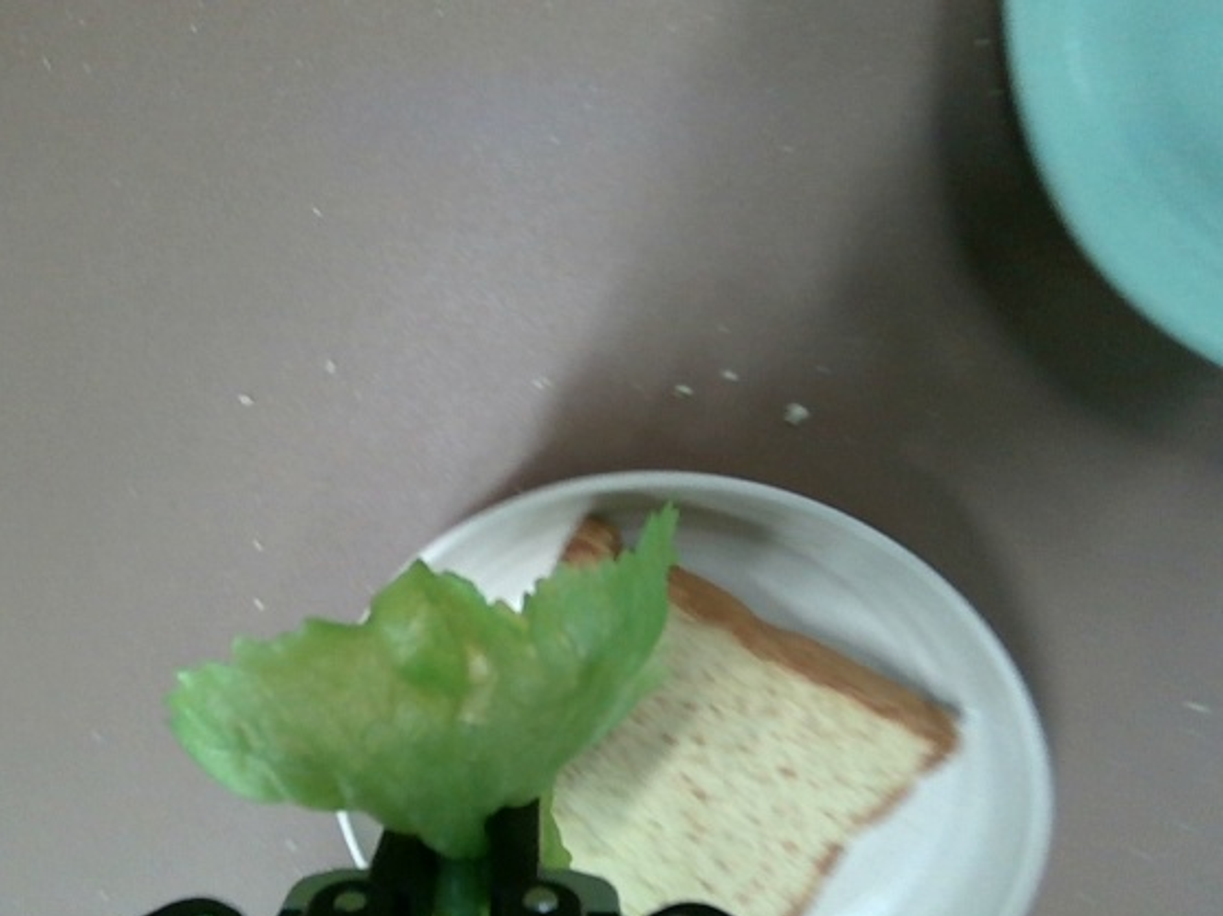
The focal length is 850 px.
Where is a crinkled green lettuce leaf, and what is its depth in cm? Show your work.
Pixel: (437, 713)
Edge pixels: (249, 796), (664, 613)
Apparent size = √((664 − 249)² + (796 − 613)²) = 454 px
Physical size ≈ 8.1 cm
Depth = focal length × physical size / apparent size = 850 × 8.1 / 454 = 15.2 cm
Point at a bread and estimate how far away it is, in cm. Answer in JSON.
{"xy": [733, 787], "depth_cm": 23.9}
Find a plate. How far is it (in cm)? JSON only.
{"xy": [928, 897], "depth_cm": 24.8}
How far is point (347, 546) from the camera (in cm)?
26.2
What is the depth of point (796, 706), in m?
0.226
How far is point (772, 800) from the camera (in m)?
0.238
